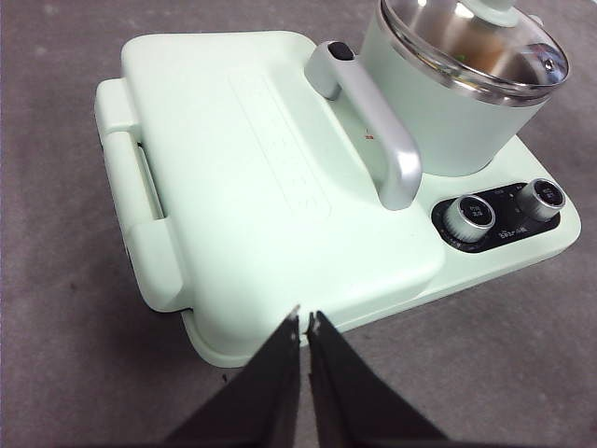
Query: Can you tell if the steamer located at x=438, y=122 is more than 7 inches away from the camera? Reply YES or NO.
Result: YES.
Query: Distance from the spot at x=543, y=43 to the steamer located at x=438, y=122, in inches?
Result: About 4.4 inches.
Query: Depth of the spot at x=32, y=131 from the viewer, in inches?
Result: About 14.2 inches.
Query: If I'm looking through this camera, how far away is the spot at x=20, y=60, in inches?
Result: About 15.8 inches.
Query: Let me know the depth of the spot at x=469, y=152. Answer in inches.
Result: About 13.7 inches.
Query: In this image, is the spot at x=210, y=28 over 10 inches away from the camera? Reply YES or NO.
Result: YES.
